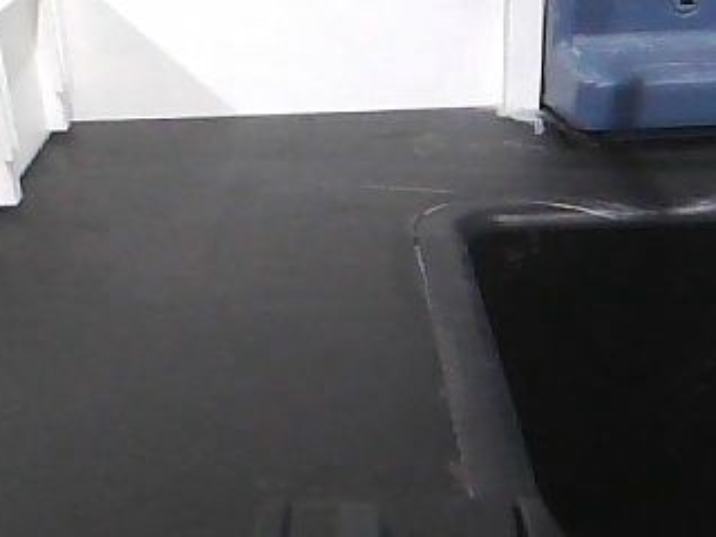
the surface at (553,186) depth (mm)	679
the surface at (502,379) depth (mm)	483
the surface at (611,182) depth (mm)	682
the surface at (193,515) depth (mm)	404
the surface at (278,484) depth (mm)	419
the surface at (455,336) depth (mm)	516
